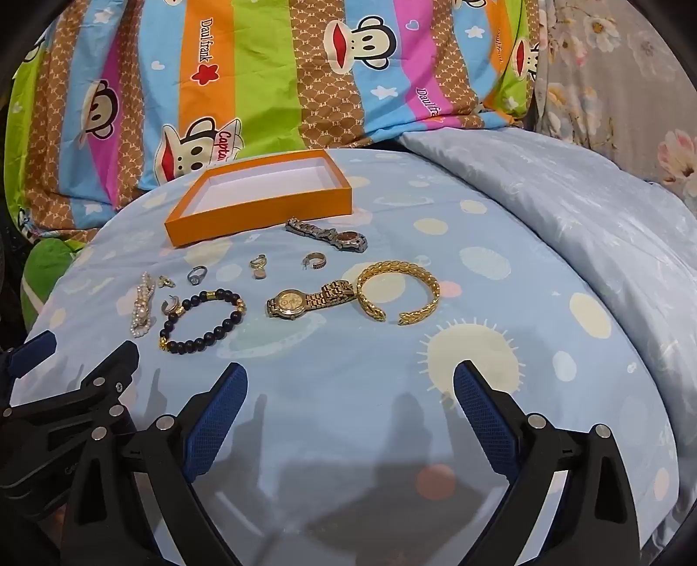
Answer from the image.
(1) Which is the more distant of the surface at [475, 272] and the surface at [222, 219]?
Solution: The surface at [222, 219]
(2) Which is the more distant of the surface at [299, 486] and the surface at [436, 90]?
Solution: The surface at [436, 90]
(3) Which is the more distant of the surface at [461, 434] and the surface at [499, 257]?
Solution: The surface at [499, 257]
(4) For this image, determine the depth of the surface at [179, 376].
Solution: 143 mm
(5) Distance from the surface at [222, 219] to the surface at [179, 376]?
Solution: 168 mm
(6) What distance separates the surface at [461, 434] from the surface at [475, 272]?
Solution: 135 mm
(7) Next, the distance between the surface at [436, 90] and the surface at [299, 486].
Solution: 816 mm
